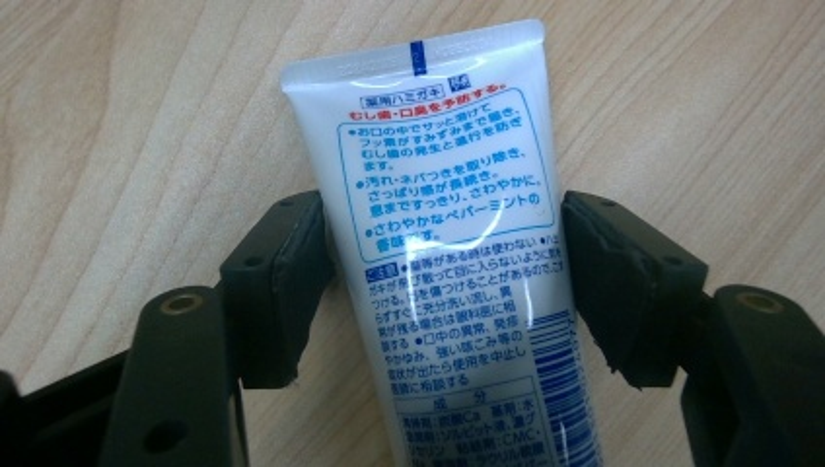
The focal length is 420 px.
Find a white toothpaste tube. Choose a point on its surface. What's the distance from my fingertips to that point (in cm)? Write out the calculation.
Where the fingertips would meet: pixel (450, 241), depth ≈ 11.2 cm
White toothpaste tube: pixel (442, 195), depth ≈ 8.1 cm
Ahead = object depth - fingertip depth = 8.1 - 11.2 = -3.1 cm
Right of the fingertips ≈ -0.4 cm
Down from the fingertips ≈ -0.9 cm
Straight-line distance = √(ahead² + right² + down²) = √((-3.1)² + (-0.4)² + (-0.9)²) = 3.3 cm
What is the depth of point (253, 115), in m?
0.11
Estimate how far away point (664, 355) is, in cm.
6.9
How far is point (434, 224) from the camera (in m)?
0.08
